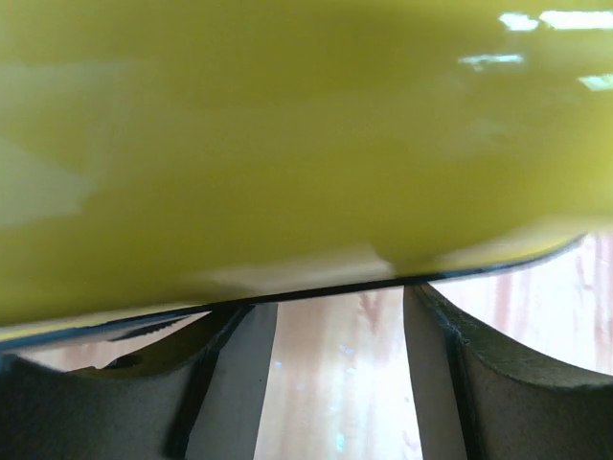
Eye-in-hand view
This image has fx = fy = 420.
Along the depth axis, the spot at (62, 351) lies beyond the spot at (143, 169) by 6.8 in.
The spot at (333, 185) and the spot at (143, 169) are 1.1 in apart.
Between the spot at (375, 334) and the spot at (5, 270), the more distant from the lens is the spot at (375, 334).
